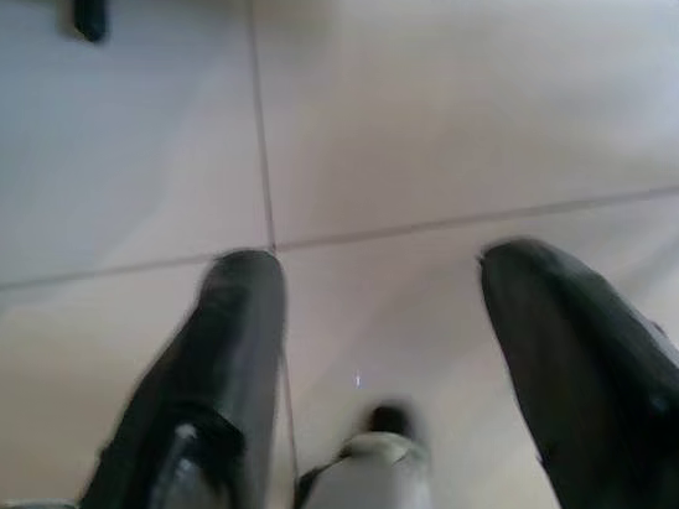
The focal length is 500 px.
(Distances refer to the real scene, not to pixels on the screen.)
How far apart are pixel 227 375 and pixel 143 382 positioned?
0.011 m

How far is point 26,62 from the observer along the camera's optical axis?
79.3 cm

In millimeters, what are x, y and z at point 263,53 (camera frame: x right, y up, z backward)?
(-112, 294, -736)

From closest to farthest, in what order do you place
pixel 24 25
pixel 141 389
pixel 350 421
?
pixel 141 389 → pixel 350 421 → pixel 24 25

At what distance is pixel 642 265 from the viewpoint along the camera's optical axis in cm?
60.5

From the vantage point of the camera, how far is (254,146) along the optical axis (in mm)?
697

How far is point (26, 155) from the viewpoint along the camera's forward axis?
2.540 feet

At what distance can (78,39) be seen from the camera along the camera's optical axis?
0.789 meters

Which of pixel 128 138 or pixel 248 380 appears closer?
pixel 248 380

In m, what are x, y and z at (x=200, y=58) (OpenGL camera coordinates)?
(-0.211, 0.295, -0.755)

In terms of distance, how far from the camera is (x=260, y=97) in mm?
717

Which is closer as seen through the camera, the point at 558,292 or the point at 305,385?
the point at 558,292

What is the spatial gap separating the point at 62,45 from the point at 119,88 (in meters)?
0.128

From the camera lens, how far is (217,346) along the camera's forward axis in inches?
2.52

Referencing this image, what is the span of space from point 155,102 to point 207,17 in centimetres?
15.3

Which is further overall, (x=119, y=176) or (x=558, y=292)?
(x=119, y=176)

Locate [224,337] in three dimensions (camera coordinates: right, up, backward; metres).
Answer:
(-0.015, -0.011, -0.066)

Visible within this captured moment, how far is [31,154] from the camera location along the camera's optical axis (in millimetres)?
774

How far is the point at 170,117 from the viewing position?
2.443 feet

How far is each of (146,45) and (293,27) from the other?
0.766 ft

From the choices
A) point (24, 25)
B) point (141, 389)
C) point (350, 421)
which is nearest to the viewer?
point (141, 389)

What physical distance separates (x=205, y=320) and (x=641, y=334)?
0.191 ft

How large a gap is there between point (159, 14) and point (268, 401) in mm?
855
